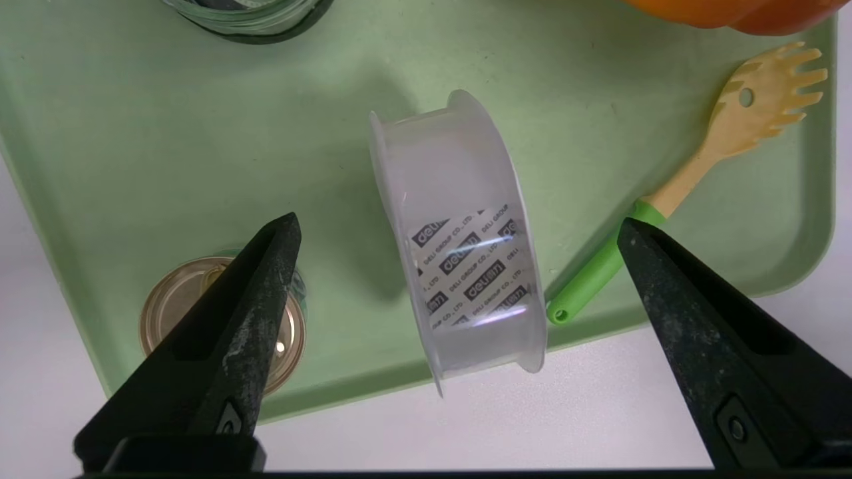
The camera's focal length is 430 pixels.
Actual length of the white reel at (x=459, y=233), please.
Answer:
about 3.2 inches
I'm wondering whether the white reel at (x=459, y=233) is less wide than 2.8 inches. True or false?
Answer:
true
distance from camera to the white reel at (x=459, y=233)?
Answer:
about 4.6 inches
